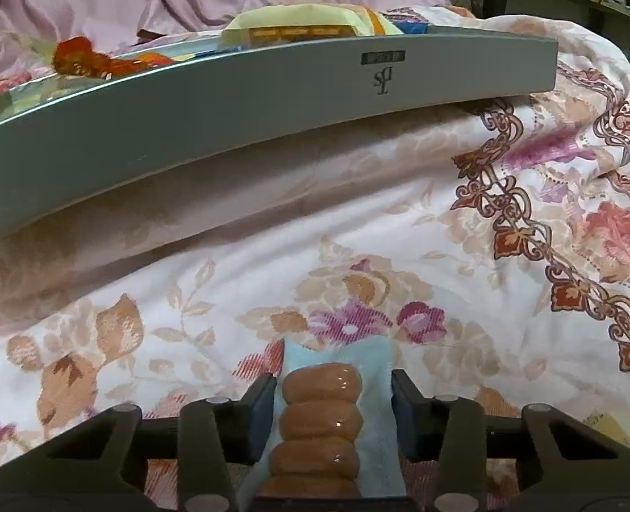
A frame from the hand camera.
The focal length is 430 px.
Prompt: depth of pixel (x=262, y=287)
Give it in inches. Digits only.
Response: 8.4

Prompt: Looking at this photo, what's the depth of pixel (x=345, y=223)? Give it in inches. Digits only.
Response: 9.6

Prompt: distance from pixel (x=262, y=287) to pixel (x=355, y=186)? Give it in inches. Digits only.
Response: 3.0

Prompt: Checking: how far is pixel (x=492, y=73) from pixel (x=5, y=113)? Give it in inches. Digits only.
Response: 13.2

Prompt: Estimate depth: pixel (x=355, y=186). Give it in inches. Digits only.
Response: 9.1

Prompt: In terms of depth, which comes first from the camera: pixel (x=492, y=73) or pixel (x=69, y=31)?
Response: pixel (x=492, y=73)

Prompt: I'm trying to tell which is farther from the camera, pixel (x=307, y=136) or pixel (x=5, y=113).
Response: pixel (x=5, y=113)

